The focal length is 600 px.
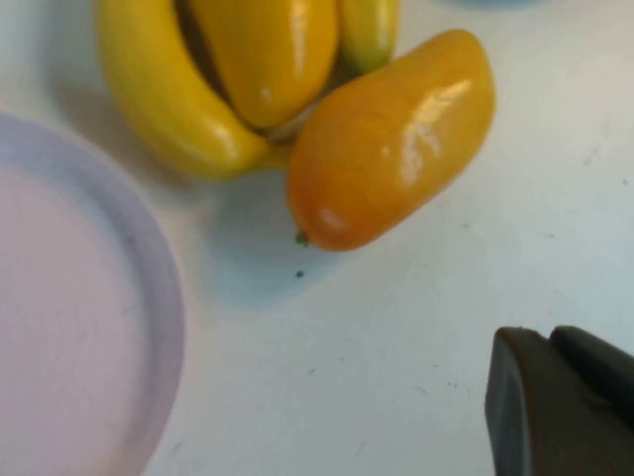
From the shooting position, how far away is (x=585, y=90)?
1.055ft

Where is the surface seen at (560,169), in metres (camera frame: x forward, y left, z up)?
(0.313, -0.128, 0.040)

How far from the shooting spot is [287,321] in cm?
28.6

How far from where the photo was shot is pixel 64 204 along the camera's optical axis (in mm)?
280

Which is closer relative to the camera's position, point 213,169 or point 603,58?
point 213,169

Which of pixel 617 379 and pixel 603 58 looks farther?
pixel 603 58

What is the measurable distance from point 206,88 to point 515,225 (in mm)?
166

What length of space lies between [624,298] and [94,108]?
0.280 m

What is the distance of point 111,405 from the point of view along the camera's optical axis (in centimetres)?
27.2

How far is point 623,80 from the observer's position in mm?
325

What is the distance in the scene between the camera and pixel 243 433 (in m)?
0.278

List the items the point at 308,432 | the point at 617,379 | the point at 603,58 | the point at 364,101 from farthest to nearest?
1. the point at 603,58
2. the point at 308,432
3. the point at 364,101
4. the point at 617,379

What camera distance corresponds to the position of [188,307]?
11.09 inches

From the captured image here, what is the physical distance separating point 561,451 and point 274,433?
0.225m

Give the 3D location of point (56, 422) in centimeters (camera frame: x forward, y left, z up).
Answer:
(26.9, 11.4, -7.9)

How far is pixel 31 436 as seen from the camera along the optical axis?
26.7 cm

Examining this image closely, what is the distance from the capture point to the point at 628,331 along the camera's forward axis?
305 mm

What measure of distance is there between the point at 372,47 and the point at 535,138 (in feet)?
0.325

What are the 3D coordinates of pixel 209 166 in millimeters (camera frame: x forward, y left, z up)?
(265, 46, 35)

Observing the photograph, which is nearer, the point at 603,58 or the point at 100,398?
the point at 100,398

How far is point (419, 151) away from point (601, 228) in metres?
0.128

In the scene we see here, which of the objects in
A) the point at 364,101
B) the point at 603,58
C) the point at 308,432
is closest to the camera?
the point at 364,101

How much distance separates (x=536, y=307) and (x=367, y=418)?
101 millimetres
